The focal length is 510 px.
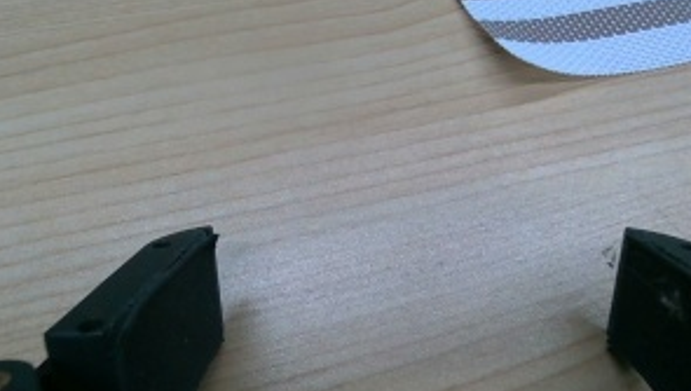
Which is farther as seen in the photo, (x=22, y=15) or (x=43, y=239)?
(x=22, y=15)

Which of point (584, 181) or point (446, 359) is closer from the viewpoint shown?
point (446, 359)

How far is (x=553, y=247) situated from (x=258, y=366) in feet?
0.223

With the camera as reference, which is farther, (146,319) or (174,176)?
(174,176)

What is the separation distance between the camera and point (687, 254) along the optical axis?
76 mm

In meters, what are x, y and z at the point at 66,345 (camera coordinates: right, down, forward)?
(-0.033, 0.018, 0.060)

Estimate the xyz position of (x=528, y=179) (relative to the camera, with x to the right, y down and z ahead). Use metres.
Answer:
(0.044, -0.004, 0.120)

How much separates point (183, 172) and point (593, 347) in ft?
0.325

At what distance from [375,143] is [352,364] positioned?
5.4 cm

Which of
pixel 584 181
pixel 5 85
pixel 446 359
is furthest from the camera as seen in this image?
pixel 5 85

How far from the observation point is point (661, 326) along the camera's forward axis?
0.076 metres

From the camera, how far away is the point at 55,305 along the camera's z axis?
107 mm

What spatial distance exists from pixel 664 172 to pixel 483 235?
4.9 cm

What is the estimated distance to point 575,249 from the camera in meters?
0.110

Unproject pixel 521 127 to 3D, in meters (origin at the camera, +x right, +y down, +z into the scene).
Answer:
(0.044, -0.017, 0.128)

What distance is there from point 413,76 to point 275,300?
0.071m

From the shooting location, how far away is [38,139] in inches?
5.15

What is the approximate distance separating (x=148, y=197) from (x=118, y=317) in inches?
2.43

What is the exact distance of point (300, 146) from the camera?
12.7 cm

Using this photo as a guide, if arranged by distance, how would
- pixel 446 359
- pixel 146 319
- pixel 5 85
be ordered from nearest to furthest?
pixel 146 319 < pixel 446 359 < pixel 5 85

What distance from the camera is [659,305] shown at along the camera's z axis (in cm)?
7.6

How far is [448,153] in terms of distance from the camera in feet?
0.409

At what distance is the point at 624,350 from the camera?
0.094m
